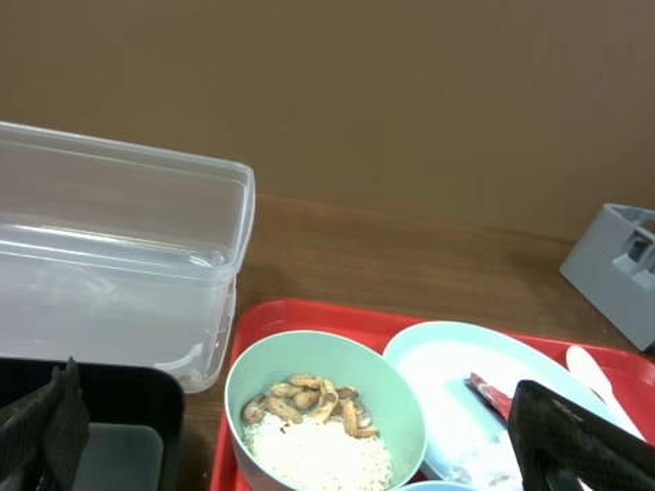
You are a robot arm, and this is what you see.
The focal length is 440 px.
[request] Is the plate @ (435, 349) on the gripper's right or left side?
[reply] The plate is positioned to the gripper's right.
[request] depth of the plate
[reply] The camera's distance to the plate comes out to 38.0 cm.
[request] Measure the sideways offset of the smooth pale green bowl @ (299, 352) from the jaws.
[reply] Seen from the wrist camera, the smooth pale green bowl is offset from the fingertips by 0.1 cm right.
